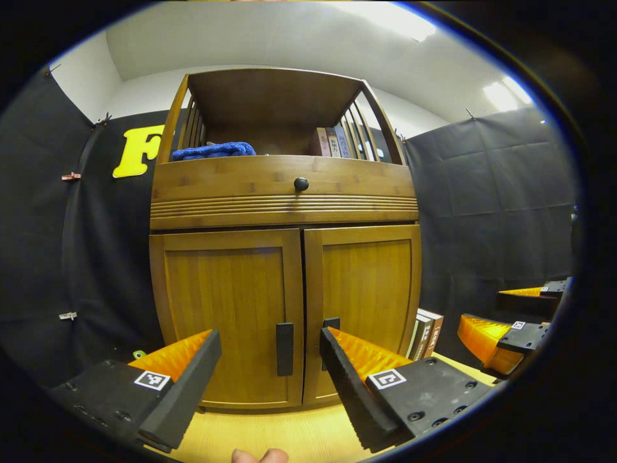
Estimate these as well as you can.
(1) How far does the camera sit from the shoe cabinet at (285,256)? Reply in plain English.
Solution: Estimated at 0.355m.
(2) Which is closer: the surface at (349,343), the surface at (182,167)? Reply in plain English.
Solution: The surface at (349,343) is in front.
(3) What distance is the surface at (202,359) from the camera at? Reply in plain English.
Solution: That's 0.089m.
(4) Checking: how far is the surface at (137,346) from my camera right now? Reply in plain English.
Solution: Its depth is about 0.549m.
